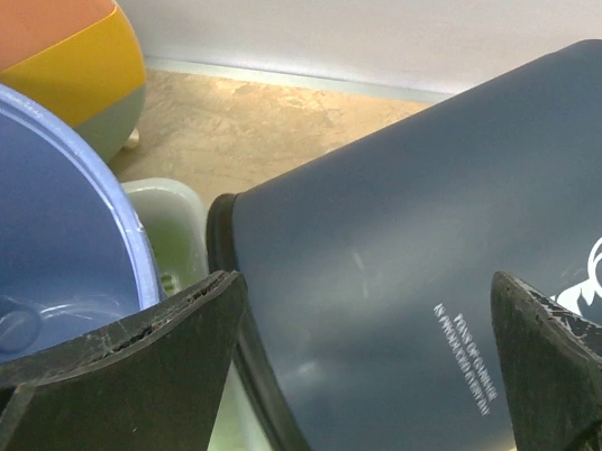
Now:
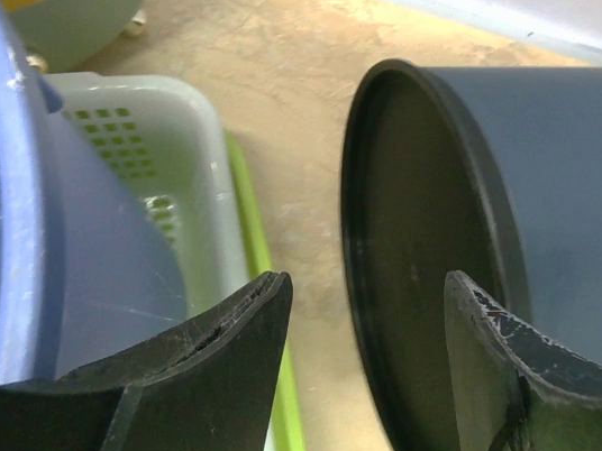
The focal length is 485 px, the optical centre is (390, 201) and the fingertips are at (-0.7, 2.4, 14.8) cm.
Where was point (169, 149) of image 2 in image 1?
[167, 234]
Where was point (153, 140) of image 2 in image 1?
[154, 229]
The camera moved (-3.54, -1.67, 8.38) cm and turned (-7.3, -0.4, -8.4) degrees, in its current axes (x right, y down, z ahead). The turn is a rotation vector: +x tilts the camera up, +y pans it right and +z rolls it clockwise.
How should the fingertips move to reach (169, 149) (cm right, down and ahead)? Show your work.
In image 1: (167, 234)
Lens distortion: small
Without the rotation = (167, 234) rotated by (7.3, 0.4, 8.4) degrees = (172, 140)
Parallax in y = 140 − 149 = -9 px, too small to triangulate
Depth by eye ≈ 31.2 cm
Right of the camera ≈ -14.4 cm
Down from the camera ≈ -3.4 cm
Offset = (right, down, depth) − fingertips = (-14.4, -3.4, 31.2) − (-0.7, 2.4, 14.8) = (-13.7, -5.8, 16.4) cm
Is that point where the fingertips would close? no
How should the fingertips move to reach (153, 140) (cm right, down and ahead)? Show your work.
In image 1: (154, 229)
Lens distortion: small
Without the rotation = (154, 229) rotated by (7.3, 0.4, 8.4) degrees = (160, 133)
Parallax in x = 160 − 153 = 7 px, too small to triangulate
Depth by eye ≈ 30.5 cm
Right of the camera ≈ -15.1 cm
Down from the camera ≈ -3.9 cm
Offset = (right, down, depth) − fingertips = (-15.1, -3.9, 30.5) − (-0.7, 2.4, 14.8) = (-14.4, -6.3, 15.7) cm
Is that point where the fingertips would close? no
